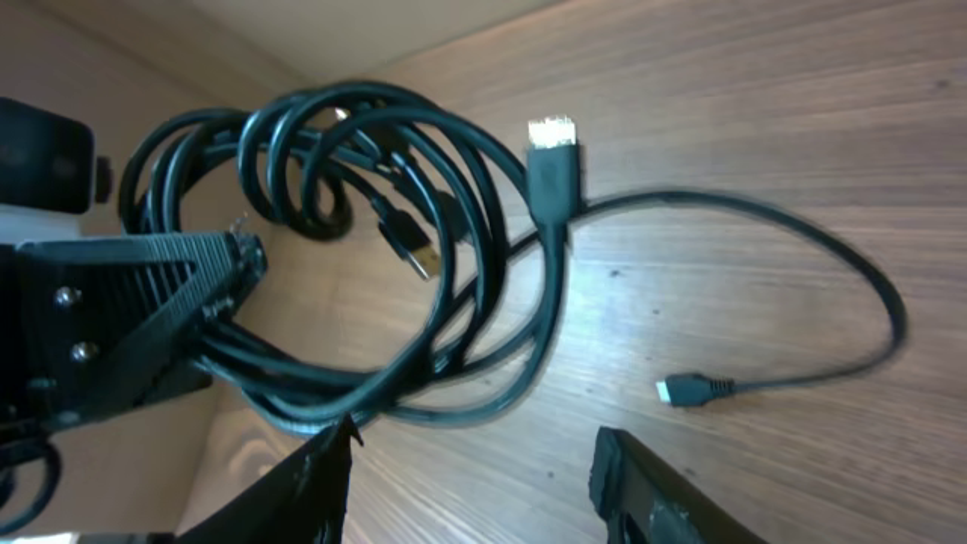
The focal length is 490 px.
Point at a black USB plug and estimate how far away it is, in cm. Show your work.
Pixel: (686, 390)
Endpoints: (658, 389), (735, 389)
Span in pixels = 735 - 658 = 77 px
Real span: about 4.7 cm
Distance from the camera = focal length * real span / span in pixels = 490 * 4.7 / 77 = 29.9 cm
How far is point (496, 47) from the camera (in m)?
0.570
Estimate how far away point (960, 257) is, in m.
0.252
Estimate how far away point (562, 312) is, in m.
0.405
